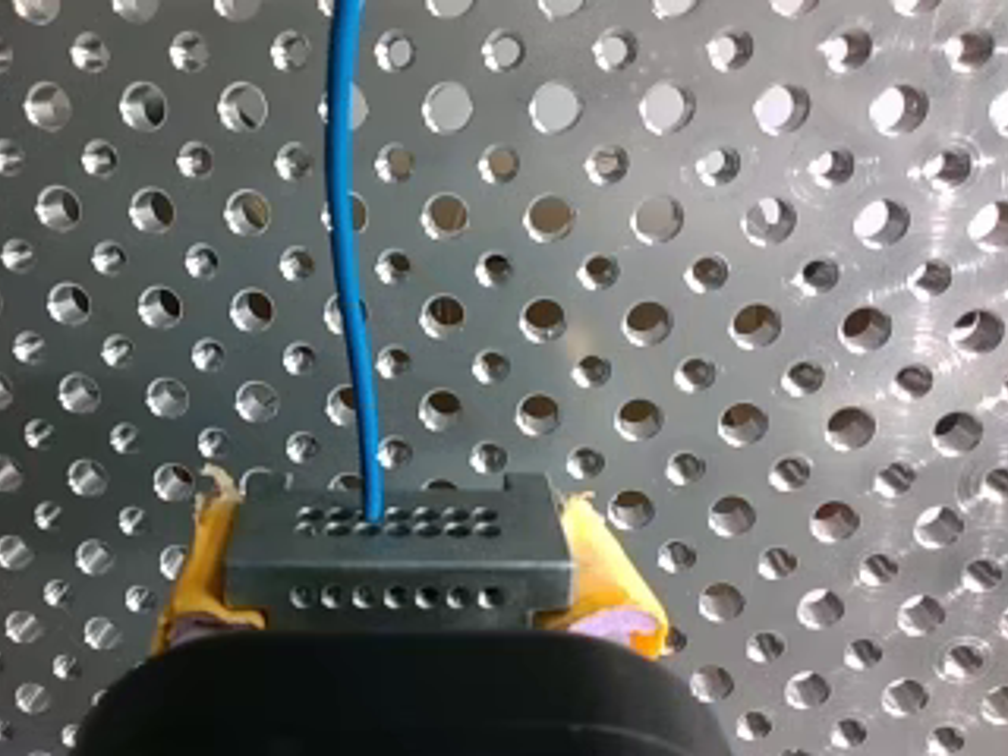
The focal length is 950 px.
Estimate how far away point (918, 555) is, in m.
0.194
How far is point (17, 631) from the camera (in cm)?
23.1
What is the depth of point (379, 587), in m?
0.118
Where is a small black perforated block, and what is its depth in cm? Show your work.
Location: (458, 565)
Edge pixels: (228, 552), (568, 552)
Span in the image = 568 - 228 = 340 px
Actual span: about 4.3 cm
Depth = focal length * actual span / span in the image = 950 * 4.3 / 340 = 12.0 cm
